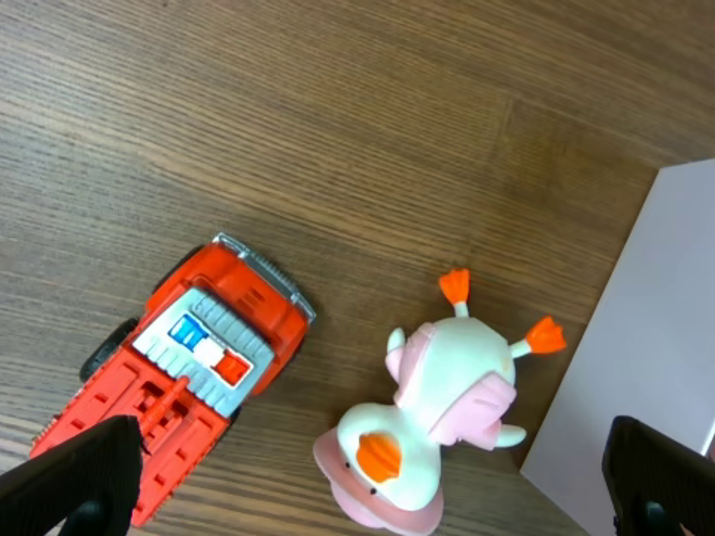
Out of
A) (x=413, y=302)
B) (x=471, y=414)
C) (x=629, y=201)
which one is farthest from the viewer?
(x=629, y=201)

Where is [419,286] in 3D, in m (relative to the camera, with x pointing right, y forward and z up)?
(0.032, 0.247, -0.009)

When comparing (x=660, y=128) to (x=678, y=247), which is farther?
(x=660, y=128)

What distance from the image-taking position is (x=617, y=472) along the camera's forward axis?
0.089 m

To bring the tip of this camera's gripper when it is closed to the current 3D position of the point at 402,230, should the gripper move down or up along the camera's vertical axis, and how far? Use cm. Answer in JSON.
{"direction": "up", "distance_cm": 5.3}

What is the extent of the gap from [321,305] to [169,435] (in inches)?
3.79

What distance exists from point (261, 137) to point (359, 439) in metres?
0.144

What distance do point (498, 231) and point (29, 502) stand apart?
0.227 m

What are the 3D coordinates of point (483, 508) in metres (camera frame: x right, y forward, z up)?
(0.069, 0.260, -0.131)

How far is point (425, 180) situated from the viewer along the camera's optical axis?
9.65 inches

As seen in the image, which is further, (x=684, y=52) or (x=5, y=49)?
(x=684, y=52)

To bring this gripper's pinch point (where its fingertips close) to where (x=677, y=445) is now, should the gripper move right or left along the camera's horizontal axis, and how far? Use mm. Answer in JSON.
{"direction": "right", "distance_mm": 49}

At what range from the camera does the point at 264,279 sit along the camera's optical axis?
0.639 ft

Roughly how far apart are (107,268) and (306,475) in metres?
0.136

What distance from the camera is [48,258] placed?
21.5 centimetres

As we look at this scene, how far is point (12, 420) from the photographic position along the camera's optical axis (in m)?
0.215

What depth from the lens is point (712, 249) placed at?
0.661 ft

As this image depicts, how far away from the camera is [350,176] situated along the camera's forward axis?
23.8cm

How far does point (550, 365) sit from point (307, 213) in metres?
0.156

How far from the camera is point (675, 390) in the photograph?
0.194 m

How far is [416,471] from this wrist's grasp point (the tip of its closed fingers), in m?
0.119

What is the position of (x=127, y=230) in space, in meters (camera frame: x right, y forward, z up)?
(-0.103, 0.220, 0.017)

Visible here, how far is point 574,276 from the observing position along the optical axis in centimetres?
26.3

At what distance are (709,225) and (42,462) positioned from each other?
0.251 metres

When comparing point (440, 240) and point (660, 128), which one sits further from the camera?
point (660, 128)

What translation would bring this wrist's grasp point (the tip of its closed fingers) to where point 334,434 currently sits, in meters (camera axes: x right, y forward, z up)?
(-0.013, 0.129, -0.043)

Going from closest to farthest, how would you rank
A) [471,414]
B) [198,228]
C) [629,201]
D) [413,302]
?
[471,414], [198,228], [413,302], [629,201]
